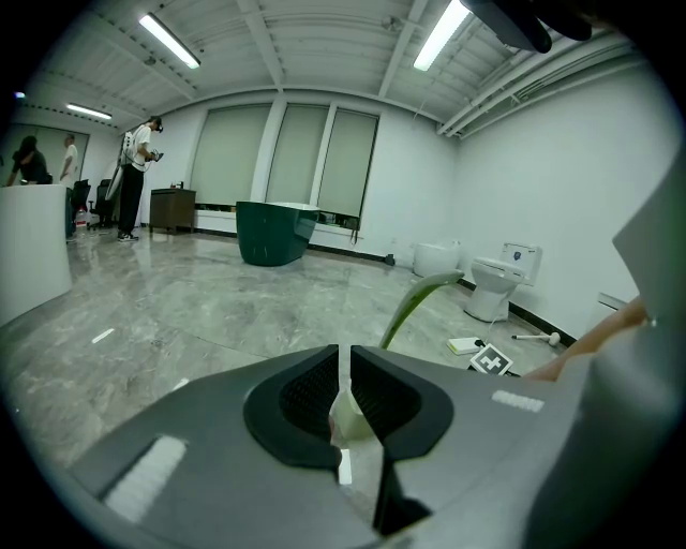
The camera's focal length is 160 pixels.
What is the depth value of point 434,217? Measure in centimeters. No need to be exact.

256

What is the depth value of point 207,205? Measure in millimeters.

2313

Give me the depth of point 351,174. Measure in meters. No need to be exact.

2.44

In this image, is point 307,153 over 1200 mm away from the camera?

Yes

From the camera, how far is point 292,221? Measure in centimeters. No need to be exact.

126

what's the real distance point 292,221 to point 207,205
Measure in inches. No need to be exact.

100

